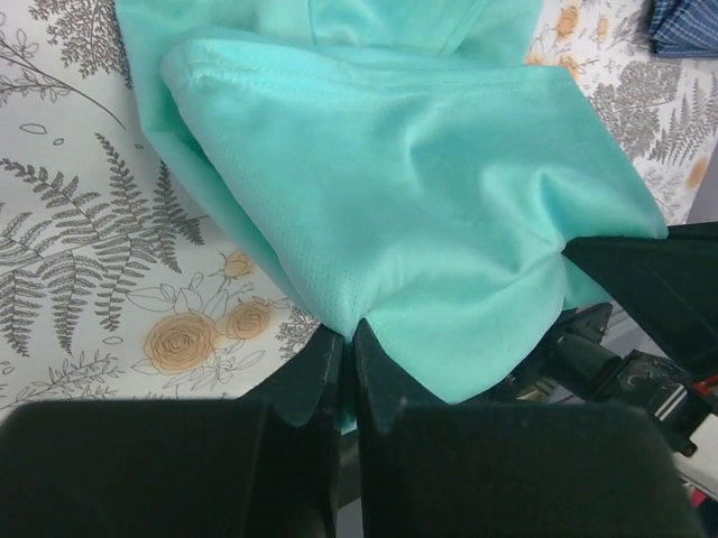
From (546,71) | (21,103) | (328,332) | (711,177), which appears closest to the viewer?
(328,332)

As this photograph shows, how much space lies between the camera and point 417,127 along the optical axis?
0.205 meters

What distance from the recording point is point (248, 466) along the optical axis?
0.030 metres

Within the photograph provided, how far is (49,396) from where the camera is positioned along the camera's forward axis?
225 millimetres

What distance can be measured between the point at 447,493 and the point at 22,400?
0.260 meters

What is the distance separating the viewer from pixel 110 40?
0.585 feet

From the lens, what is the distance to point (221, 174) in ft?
0.505

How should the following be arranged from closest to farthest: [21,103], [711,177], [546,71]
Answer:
[21,103]
[546,71]
[711,177]

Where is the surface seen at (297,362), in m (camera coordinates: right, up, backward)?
(-0.012, -0.020, -0.100)

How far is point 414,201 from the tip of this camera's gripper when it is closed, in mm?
67

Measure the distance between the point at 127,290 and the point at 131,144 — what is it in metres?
0.074

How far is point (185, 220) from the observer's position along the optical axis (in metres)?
0.225

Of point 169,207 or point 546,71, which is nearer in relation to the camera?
point 169,207

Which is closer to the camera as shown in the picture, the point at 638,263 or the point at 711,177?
the point at 638,263

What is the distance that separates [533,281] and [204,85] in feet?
0.551

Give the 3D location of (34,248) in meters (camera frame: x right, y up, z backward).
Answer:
(-0.141, 0.011, -0.194)

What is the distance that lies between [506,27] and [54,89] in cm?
24.7

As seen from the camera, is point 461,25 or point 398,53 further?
point 461,25

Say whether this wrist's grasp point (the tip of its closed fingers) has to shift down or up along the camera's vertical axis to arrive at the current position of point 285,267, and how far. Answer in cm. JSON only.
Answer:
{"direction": "up", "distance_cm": 2.0}

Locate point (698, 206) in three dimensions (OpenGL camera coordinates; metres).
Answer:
(0.463, 0.088, -0.578)

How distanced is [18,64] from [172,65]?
0.062m

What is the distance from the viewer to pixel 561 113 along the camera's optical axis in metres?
0.232

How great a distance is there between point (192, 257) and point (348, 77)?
0.399 feet

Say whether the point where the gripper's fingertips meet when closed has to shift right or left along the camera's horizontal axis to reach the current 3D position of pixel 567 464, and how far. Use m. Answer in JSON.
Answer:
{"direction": "right", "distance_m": 0.017}

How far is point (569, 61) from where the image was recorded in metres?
0.328

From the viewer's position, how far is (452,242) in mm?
176

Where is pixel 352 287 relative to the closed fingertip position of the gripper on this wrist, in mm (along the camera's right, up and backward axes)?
(2, 14, 16)
